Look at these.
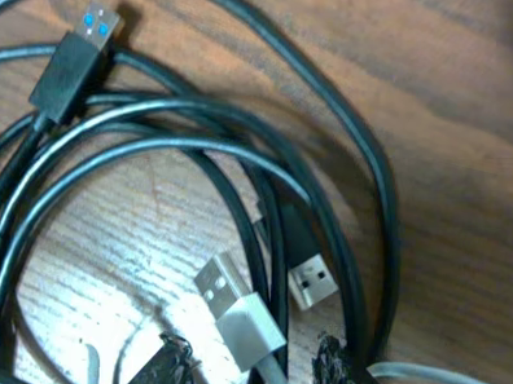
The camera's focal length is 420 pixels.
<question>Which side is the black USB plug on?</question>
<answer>Left</answer>
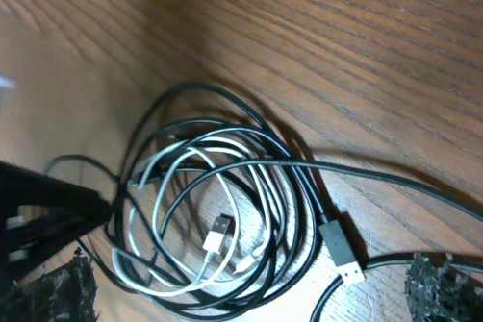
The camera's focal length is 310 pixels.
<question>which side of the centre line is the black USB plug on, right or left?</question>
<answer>Right</answer>
